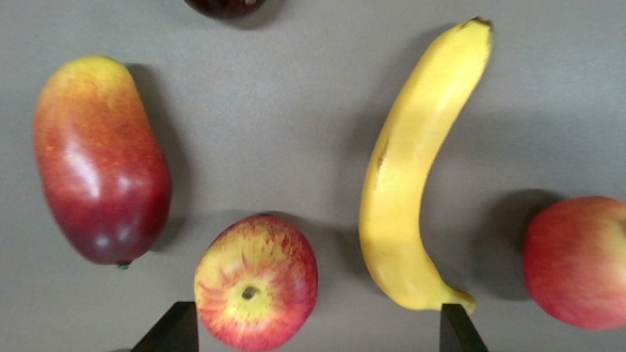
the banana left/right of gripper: right
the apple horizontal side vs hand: left
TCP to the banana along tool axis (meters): 0.080
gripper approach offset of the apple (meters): 0.061
